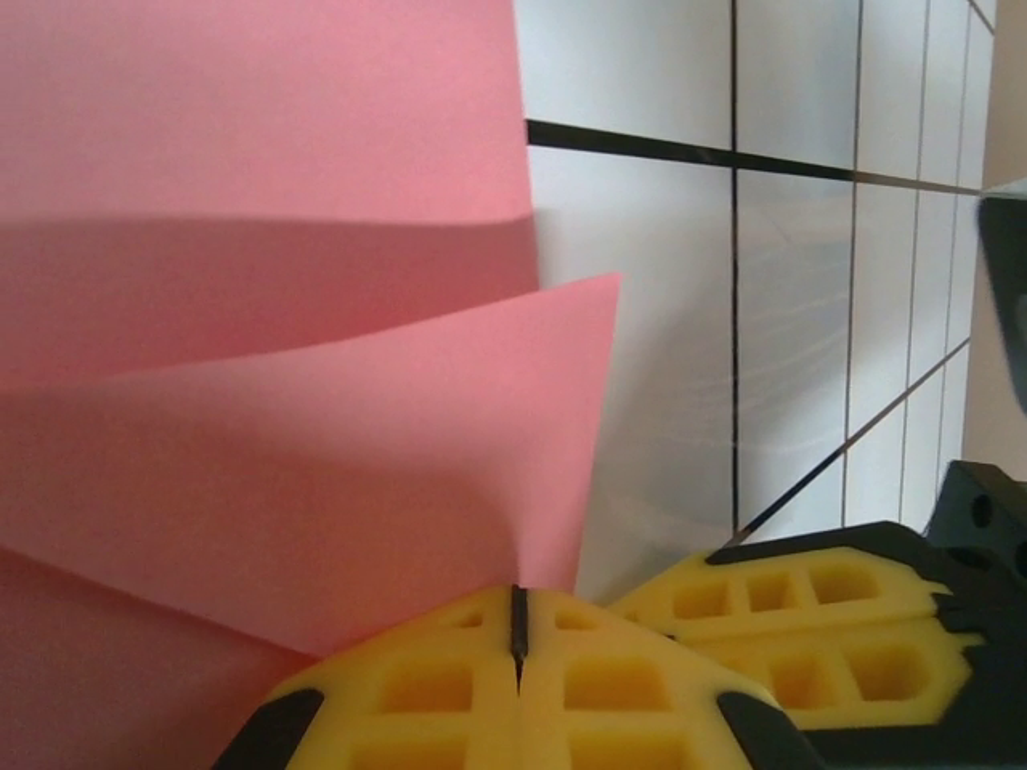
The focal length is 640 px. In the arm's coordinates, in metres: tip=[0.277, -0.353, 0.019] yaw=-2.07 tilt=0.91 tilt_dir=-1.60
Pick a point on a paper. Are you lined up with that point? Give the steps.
Paper: at (323, 466)
Going straight down, the gripper lands at: (472, 600)
Error right in the image ≈ -0.026 m
Error up in the image ≈ 0.026 m
Image right, in the arm's axes = (cos(yaw), sin(yaw)) = (cos(-2.07), sin(-2.07)) = (-0.479, -0.878)
Image up, in the arm's axes = (-sin(yaw), cos(yaw)) = (0.878, -0.479)
Move = error right × image right + error up × image up = -0.026 × (-0.479, -0.878) + 0.026 × (0.878, -0.479) = (0.035, 0.010) m
Target = tip + move = (0.277, -0.353) + (0.035, 0.010) = (0.312, -0.343) m
Distance to move = √(0.035² + 0.010²) = 0.036 m
Lined up (within 0.02 m)? 0.036 ≥ 0.02, so no
